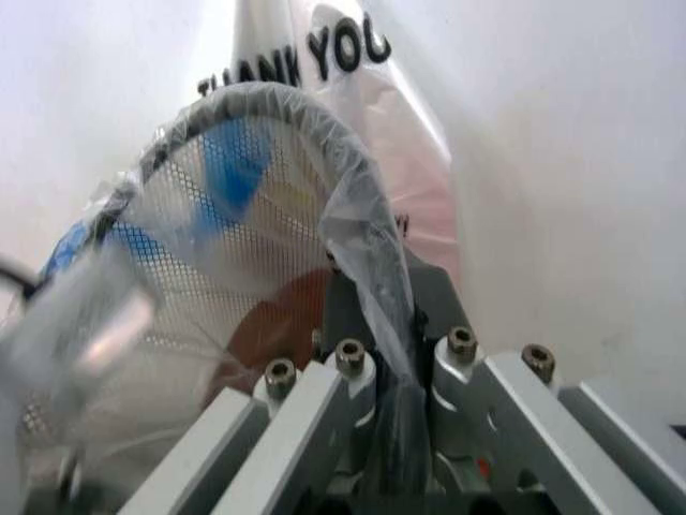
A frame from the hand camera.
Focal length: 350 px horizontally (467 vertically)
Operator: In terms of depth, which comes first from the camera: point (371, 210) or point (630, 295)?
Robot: Point (371, 210) is nearer the lens.
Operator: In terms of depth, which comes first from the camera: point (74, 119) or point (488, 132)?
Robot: Point (488, 132) is nearer the lens.
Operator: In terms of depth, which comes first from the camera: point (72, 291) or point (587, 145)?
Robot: Point (72, 291) is nearer the lens.
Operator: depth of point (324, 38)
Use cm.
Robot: It's about 32.1 centimetres away.
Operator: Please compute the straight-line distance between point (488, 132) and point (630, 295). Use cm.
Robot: Around 21.5 centimetres, point to point.
